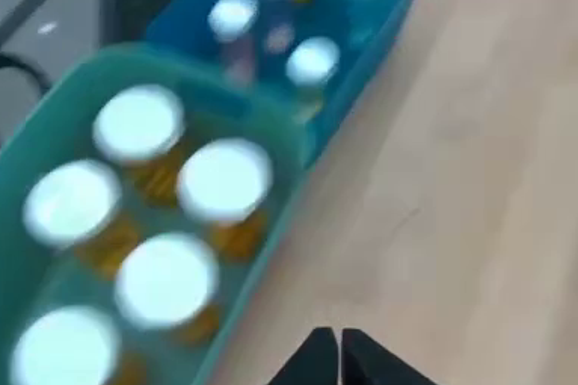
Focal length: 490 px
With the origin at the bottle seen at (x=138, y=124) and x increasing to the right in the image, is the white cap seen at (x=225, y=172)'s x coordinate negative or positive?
Positive.
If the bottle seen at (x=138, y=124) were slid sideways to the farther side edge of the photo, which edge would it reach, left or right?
Right.
